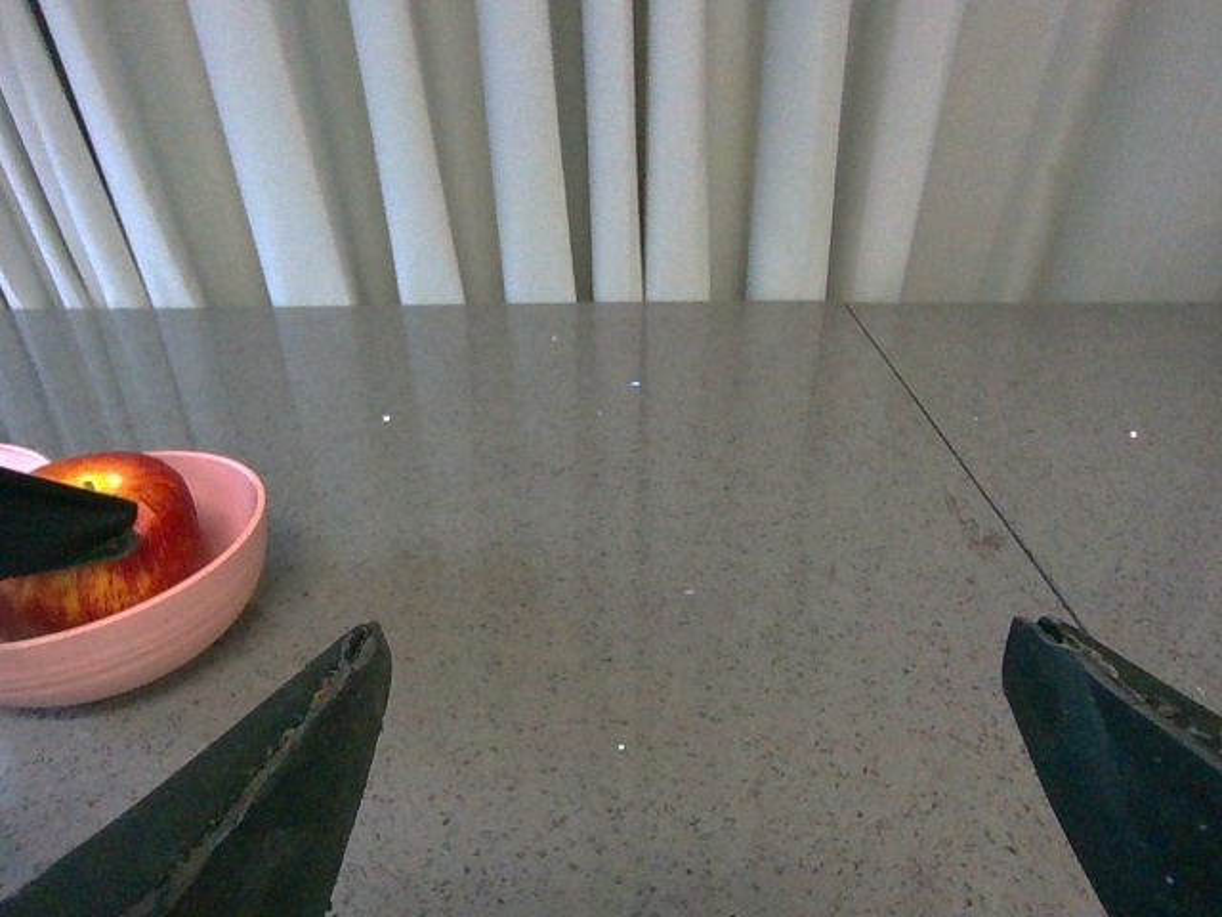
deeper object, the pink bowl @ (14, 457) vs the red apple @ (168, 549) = pink bowl
